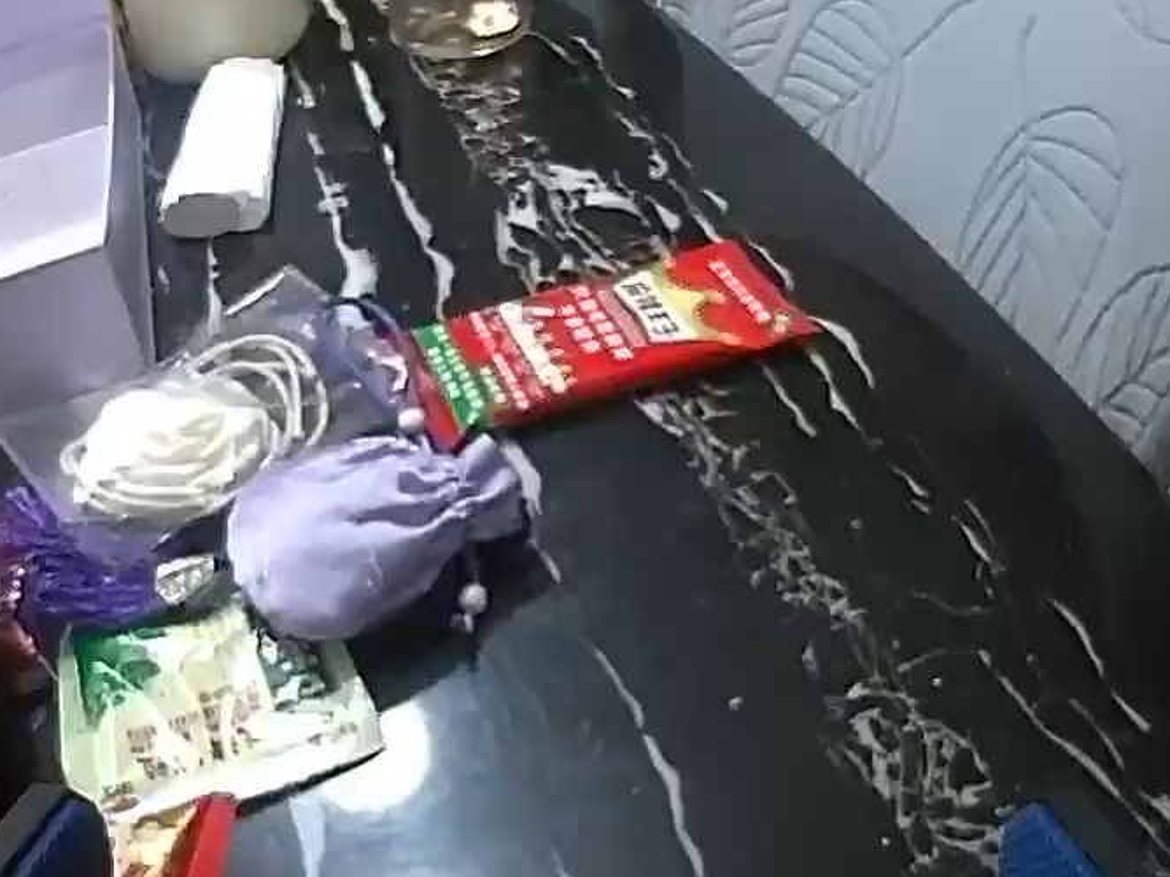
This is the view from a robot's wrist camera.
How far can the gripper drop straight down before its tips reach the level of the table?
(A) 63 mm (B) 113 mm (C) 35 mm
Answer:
(B) 113 mm
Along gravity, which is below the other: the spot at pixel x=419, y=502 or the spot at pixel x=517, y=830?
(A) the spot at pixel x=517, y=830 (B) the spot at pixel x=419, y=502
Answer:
(A) the spot at pixel x=517, y=830
